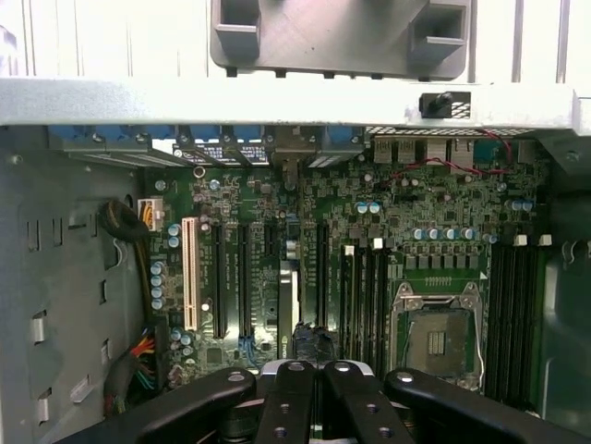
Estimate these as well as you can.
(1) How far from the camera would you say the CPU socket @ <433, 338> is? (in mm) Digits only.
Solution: 299
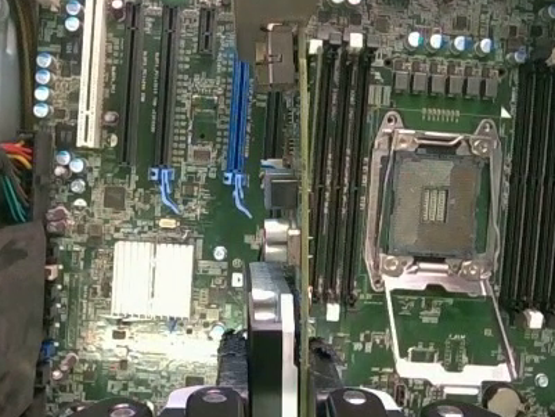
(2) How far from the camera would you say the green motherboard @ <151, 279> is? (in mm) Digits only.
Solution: 306
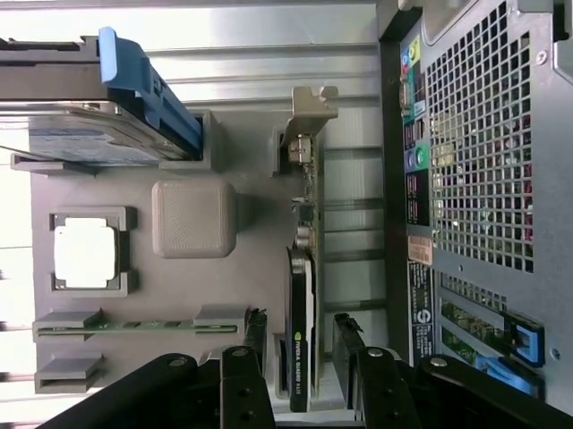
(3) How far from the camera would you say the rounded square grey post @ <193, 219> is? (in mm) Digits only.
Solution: 125
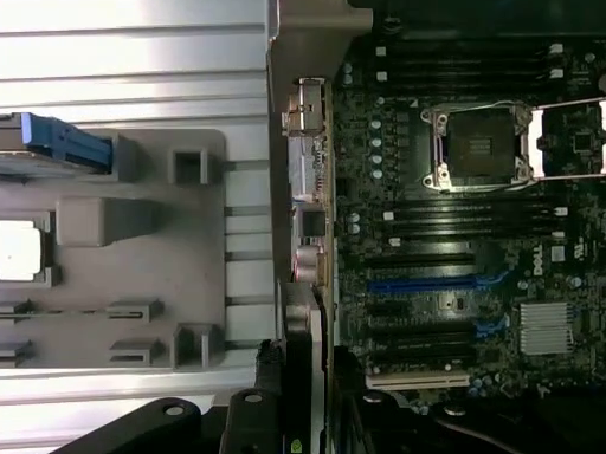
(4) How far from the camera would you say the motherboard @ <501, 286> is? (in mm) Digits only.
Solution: 411
